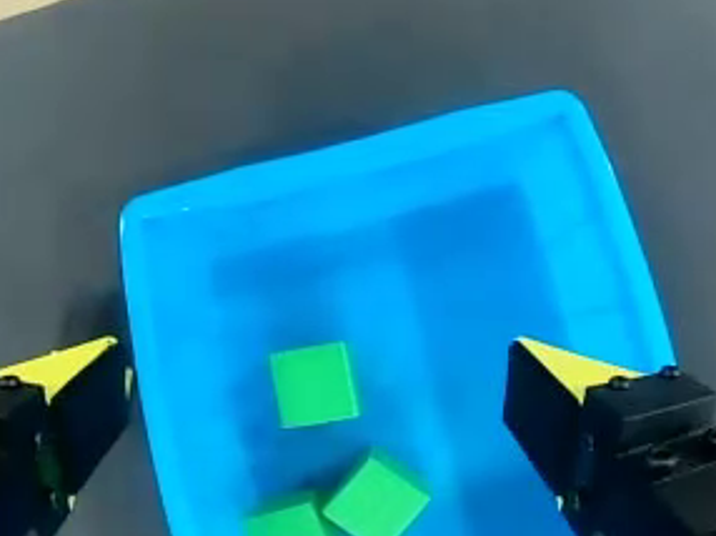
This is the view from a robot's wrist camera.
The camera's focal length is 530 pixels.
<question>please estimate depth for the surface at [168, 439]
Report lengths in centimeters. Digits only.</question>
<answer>16.1</answer>
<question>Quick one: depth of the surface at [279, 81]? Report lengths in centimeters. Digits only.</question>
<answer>25.5</answer>
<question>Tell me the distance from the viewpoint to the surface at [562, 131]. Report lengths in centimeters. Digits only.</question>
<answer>17.4</answer>
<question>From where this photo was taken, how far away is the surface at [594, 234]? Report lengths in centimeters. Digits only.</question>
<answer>17.4</answer>
